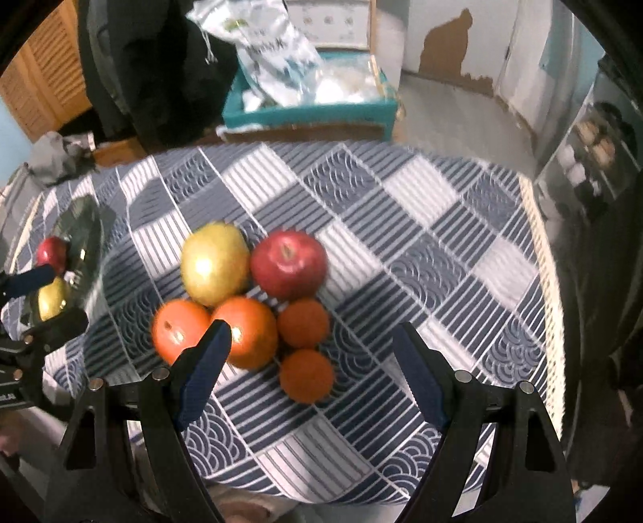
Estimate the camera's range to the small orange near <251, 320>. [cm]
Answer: 18.8 centimetres
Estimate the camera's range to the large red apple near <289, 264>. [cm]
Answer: 20.7 centimetres
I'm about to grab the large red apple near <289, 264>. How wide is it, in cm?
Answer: 6.9 centimetres
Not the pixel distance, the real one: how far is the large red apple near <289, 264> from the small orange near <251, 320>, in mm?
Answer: 56 millimetres
